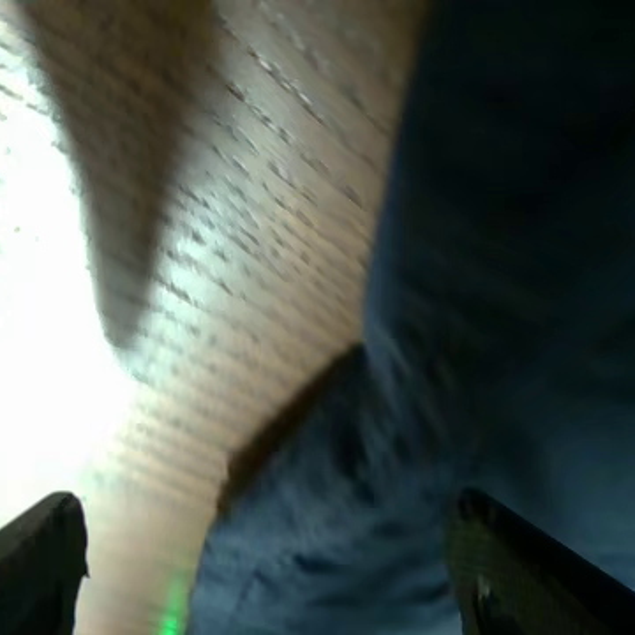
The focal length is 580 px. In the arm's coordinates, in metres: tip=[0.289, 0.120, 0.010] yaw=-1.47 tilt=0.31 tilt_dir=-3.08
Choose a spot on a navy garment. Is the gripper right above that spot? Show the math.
Navy garment: pixel (584, 373)
Spot straight below the gripper: (263, 408)
Error right in the picture ≈ 0.058 m
Error up in the picture ≈ 0.014 m
Picture right, in the arm's axes = (cos(yaw), sin(yaw)) = (cos(-1.47), sin(-1.47)) = (0.101, -0.995)
Picture up, in the arm's axes = (-sin(yaw), cos(yaw)) = (0.995, 0.101)
Move = error right × picture right + error up × picture up = 0.058 × (0.101, -0.995) + 0.014 × (0.995, 0.101) = (0.020, -0.056) m
New position = tip + move = (0.289, 0.120) + (0.020, -0.056) = (0.309, 0.064) m
Distance to move = √(0.020² + (-0.056)²) = 0.059 m
Lined up (within 0.02 m)? 0.059 ≥ 0.02, so no
